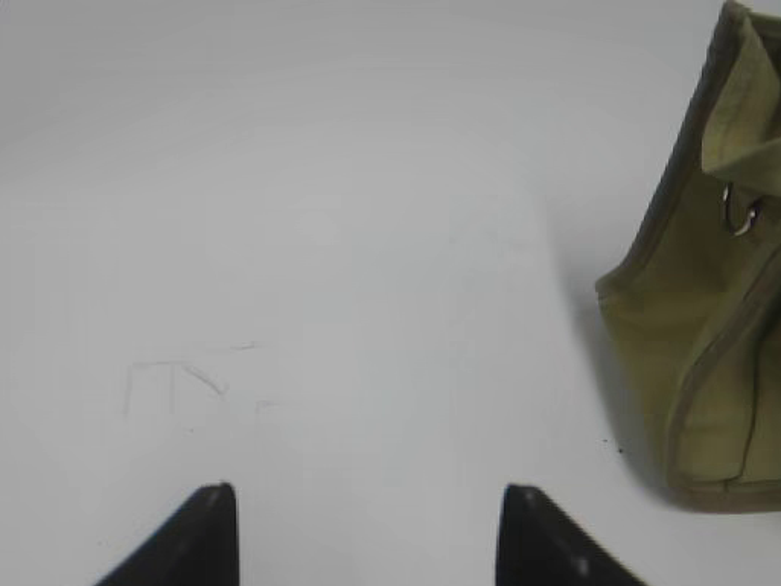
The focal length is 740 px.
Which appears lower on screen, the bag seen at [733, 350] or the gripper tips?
In the shot, the gripper tips appear lower than the bag seen at [733, 350].
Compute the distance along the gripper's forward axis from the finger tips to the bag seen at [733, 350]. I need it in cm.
The bag seen at [733, 350] is 11.4cm ahead.
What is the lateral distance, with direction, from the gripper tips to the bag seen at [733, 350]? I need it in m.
0.112m right to line up with the bag seen at [733, 350].
